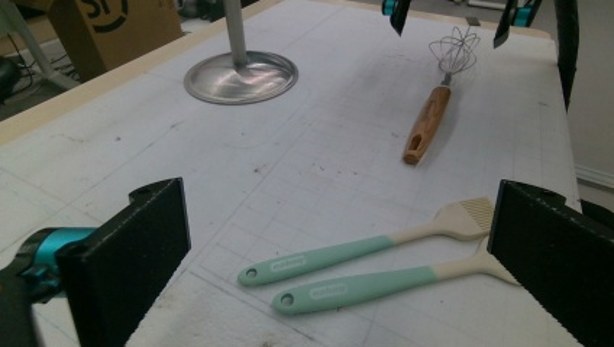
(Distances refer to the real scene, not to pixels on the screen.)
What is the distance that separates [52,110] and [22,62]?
1759 millimetres

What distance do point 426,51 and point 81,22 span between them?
4.789ft

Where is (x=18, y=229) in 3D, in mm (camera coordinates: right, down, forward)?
(-219, 42, 236)

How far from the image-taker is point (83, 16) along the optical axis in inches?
50.10

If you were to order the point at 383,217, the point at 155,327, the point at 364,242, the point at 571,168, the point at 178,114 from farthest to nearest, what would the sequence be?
the point at 178,114
the point at 571,168
the point at 383,217
the point at 364,242
the point at 155,327

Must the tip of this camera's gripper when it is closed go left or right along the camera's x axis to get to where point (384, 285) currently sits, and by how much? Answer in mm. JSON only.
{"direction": "right", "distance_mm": 41}

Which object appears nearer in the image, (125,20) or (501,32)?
(501,32)

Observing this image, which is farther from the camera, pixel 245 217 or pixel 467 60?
pixel 467 60

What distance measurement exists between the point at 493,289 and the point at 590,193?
1233 millimetres

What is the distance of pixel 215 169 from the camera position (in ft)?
0.940

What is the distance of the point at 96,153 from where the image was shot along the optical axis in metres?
0.301

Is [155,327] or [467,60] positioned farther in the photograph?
[467,60]

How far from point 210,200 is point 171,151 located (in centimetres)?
8.2

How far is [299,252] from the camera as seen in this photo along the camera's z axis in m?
0.225

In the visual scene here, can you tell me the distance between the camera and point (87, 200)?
0.258 meters

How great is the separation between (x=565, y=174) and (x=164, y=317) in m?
0.347

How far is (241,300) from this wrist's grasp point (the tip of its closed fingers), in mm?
123

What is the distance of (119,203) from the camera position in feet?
0.840

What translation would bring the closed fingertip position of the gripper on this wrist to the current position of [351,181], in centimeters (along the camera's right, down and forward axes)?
(2.9, 0.0, 16.3)

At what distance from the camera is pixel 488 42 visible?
0.506m

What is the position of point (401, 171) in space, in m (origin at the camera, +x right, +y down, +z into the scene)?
(0.086, -0.002, 0.285)

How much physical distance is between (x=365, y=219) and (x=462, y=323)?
0.093 metres

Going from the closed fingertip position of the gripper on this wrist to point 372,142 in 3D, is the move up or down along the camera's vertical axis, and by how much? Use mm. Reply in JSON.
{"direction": "up", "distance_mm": 38}

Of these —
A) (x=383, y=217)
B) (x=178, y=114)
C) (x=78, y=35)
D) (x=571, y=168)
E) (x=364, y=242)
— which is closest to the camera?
(x=364, y=242)

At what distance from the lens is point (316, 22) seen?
56.4cm

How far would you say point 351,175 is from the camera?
0.281m

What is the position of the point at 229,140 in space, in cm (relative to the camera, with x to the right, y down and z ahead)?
(-7.8, -3.3, 31.7)
